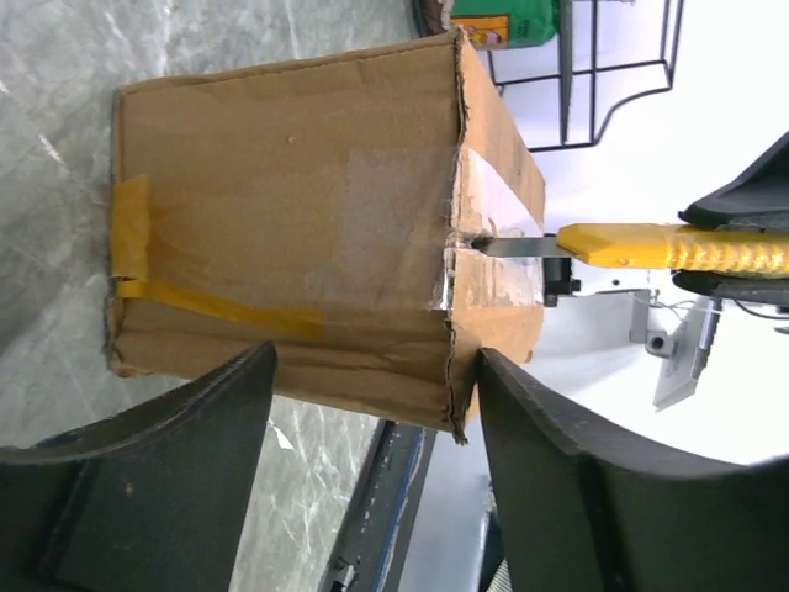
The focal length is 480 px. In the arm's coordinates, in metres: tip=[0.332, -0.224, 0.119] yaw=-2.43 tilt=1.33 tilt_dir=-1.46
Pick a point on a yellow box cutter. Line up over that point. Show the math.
Yellow box cutter: pixel (678, 247)
Where the gripper would land: (373, 356)
Gap right in the picture ≈ 0.018 m
Gap up in the picture ≈ 0.032 m
Picture right, in the arm's axes = (cos(yaw), sin(yaw)) = (cos(-2.43), sin(-2.43)) = (-0.757, -0.653)
Picture up, in the arm's axes = (-sin(yaw), cos(yaw)) = (0.653, -0.757)
Move = gap right * picture right + gap up * picture up = 0.018 * (-0.757, -0.653) + 0.032 * (0.653, -0.757) = (0.007, -0.036) m
New position = tip + move = (0.332, -0.224) + (0.007, -0.036) = (0.339, -0.260) m
Length of the move = sqrt(0.007^2 + (-0.036)^2) = 0.037 m
Lined up already (within 0.02 m)? 0.037 >= 0.02, so no
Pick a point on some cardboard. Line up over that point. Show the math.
Cardboard: pixel (302, 202)
Where the gripper would land: (373, 356)
Gap right in the picture ≈ -0.014 m
Gap up in the picture ≈ 0.046 m
Picture right, in the arm's axes = (cos(yaw), sin(yaw)) = (cos(-2.43), sin(-2.43)) = (-0.757, -0.653)
Picture up, in the arm's axes = (-sin(yaw), cos(yaw)) = (0.653, -0.757)
Move = gap right * picture right + gap up * picture up = -0.014 * (-0.757, -0.653) + 0.046 * (0.653, -0.757) = (0.041, -0.026) m
New position = tip + move = (0.332, -0.224) + (0.041, -0.026) = (0.373, -0.250) m
Length of the move = sqrt(0.041^2 + (-0.026)^2) = 0.049 m
Lined up already (within 0.02 m)? 0.049 >= 0.02, so no
